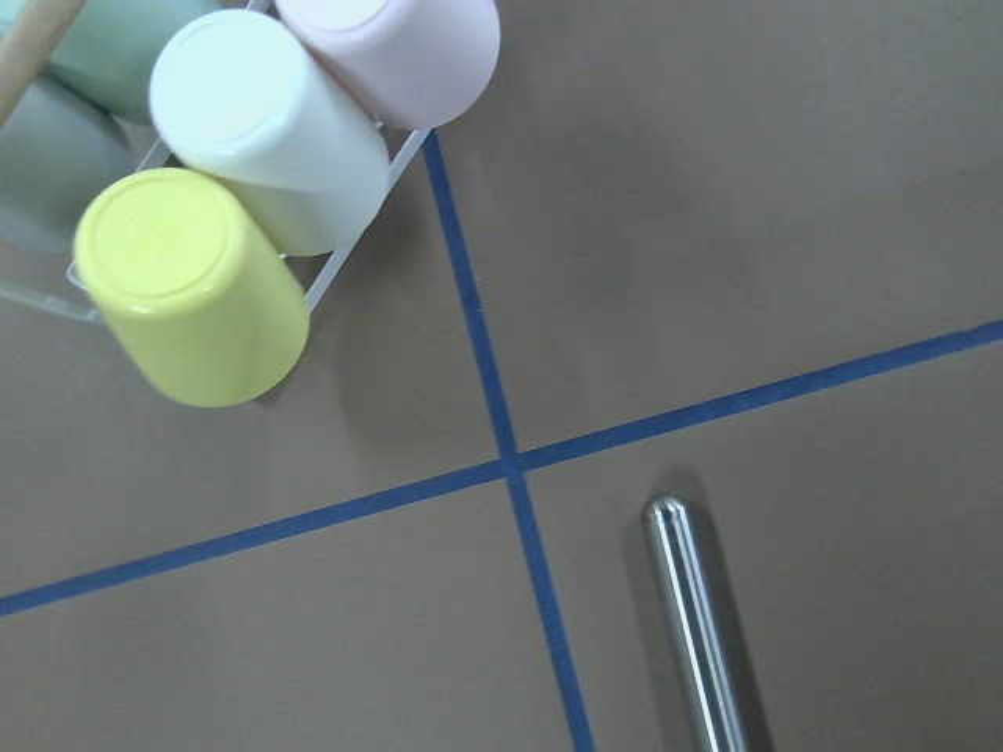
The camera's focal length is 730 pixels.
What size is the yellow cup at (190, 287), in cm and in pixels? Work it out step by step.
Actual size ~ 9.7 cm
Edge pixels: (118, 183), (263, 391)
Size in pixels = sqrt((263 - 118)**2 + (391 - 183)**2) = 254 px
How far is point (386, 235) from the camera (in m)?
0.401
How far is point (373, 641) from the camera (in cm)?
37.7
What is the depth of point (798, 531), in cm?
35.8
